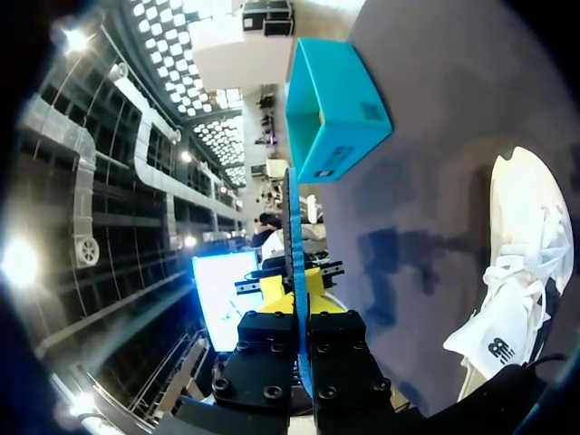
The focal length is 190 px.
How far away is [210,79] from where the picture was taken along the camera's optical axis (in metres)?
4.099

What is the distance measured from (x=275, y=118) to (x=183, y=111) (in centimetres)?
395.9

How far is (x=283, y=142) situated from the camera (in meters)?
6.155

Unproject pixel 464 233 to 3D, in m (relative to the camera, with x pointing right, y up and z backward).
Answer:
(0.221, -0.015, -0.191)

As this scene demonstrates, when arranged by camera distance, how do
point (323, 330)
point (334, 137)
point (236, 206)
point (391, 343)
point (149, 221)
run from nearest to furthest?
point (323, 330)
point (334, 137)
point (391, 343)
point (149, 221)
point (236, 206)

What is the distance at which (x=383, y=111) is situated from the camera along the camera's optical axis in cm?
29.9

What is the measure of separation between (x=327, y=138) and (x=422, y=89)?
19.7 cm

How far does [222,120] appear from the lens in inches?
259.63

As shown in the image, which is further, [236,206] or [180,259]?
[236,206]

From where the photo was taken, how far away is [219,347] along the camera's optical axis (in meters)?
1.522

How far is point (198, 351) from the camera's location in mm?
5511

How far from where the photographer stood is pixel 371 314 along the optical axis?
1.644 feet

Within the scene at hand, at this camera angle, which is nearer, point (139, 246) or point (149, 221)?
point (139, 246)

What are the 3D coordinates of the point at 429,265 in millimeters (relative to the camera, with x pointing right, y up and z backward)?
(216, -74, -269)

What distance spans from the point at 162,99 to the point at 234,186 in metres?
5.065

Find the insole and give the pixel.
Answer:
(293,236)

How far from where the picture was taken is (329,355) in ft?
0.205

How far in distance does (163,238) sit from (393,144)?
7125 millimetres
